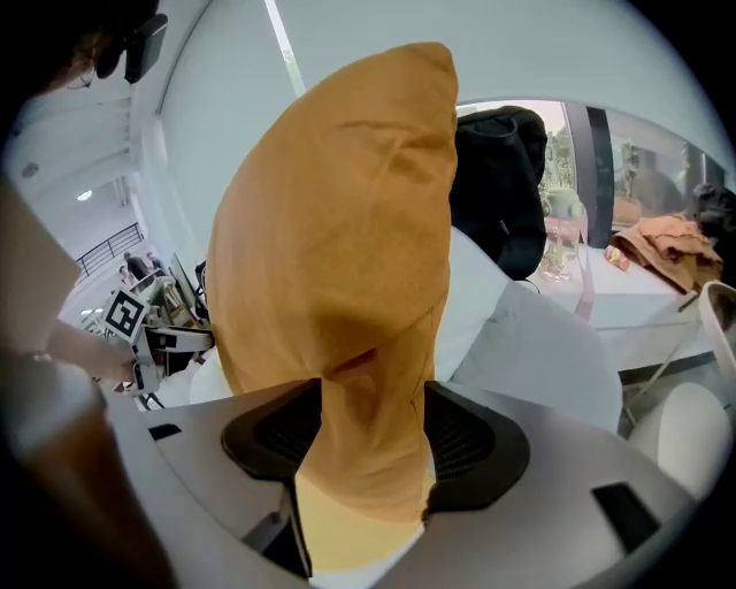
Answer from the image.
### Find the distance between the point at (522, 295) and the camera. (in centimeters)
It's about 17.0 centimeters away.

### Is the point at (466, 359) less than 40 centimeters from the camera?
Yes.

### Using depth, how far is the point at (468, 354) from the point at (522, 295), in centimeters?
About 9.9 centimeters, straight-line.

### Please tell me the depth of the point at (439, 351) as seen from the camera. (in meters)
I'd estimate 0.206 meters.

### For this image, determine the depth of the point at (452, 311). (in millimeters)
Roughly 198 millimeters from the viewpoint.

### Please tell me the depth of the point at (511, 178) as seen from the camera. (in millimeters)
Estimated at 170 millimeters.

